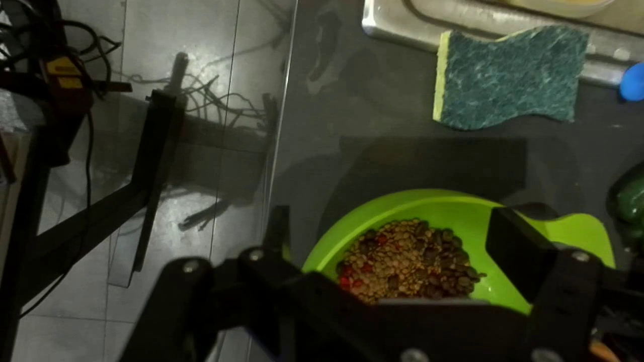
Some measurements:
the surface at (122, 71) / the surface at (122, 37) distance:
9.1 centimeters
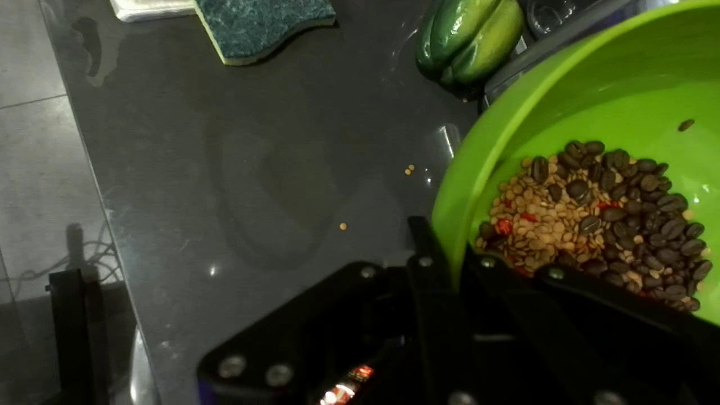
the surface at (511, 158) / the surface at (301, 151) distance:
19.3 centimeters
